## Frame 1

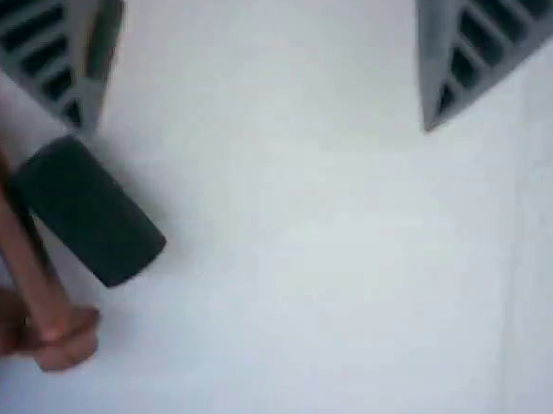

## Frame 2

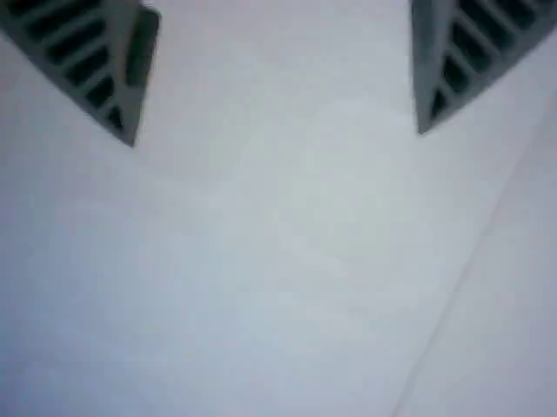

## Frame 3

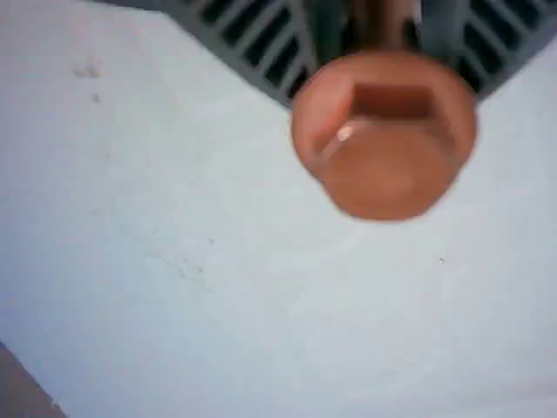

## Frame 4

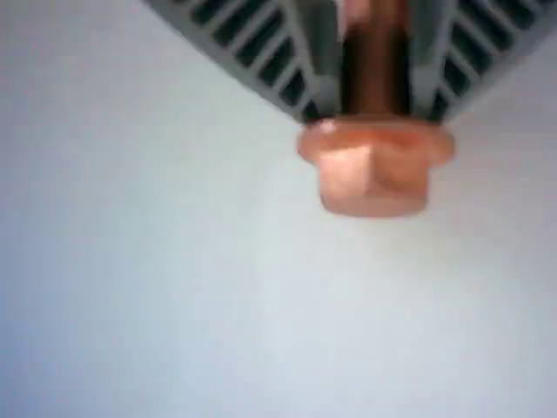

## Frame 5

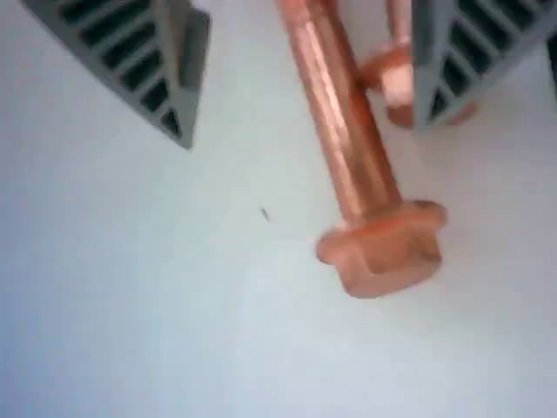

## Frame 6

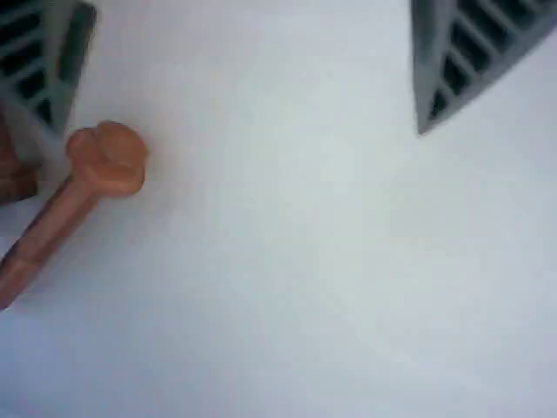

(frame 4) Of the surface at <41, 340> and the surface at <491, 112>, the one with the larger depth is the surface at <491, 112>.
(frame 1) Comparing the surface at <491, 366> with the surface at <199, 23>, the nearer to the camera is the surface at <491, 366>.
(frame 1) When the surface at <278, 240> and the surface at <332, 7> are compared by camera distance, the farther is the surface at <332, 7>.
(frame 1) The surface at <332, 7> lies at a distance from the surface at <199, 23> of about 8cm.
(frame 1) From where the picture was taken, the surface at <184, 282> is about 20cm away.
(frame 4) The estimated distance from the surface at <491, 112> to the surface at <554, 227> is 5cm.
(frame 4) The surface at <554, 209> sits 14cm from the camera.
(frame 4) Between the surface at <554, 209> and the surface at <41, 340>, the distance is 17cm.
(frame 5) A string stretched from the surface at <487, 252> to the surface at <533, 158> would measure 4cm.
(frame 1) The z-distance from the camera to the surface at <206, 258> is 21cm.
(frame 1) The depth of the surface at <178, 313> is 20cm.
